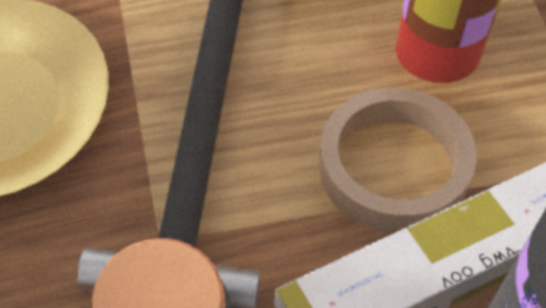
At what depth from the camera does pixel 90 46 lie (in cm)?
64.0

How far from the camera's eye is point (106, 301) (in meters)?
0.439

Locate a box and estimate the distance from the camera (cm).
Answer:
(414, 269), 53.2 cm

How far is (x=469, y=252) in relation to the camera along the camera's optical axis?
538 mm

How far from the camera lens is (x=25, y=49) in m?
0.657

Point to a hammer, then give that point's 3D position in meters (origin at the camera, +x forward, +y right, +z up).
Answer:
(200, 140), at (0.592, -0.048, 0.009)

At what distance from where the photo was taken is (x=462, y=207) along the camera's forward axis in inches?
21.82
